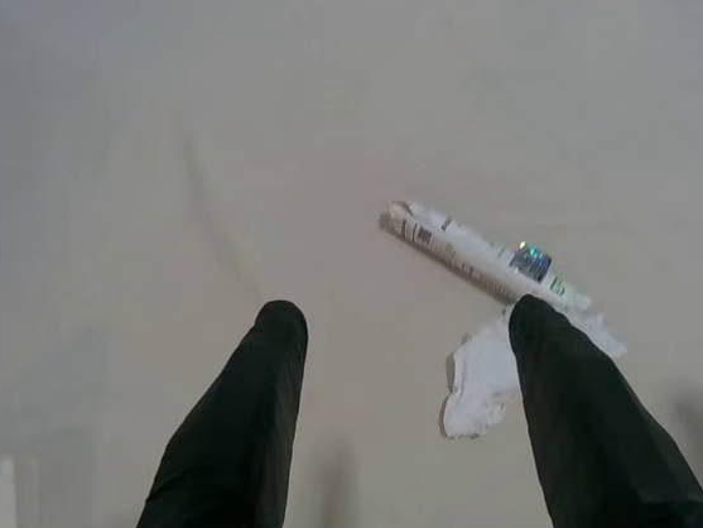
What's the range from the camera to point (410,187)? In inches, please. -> Around 14.7 inches.
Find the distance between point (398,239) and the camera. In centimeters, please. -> Its depth is about 35.0 centimeters.
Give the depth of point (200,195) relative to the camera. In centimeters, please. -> Estimated at 38.9 centimeters.
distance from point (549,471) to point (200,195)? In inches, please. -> Looks like 13.9 inches.
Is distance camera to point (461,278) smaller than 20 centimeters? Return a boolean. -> False
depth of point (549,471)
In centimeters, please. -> It's 7.7 centimeters away.
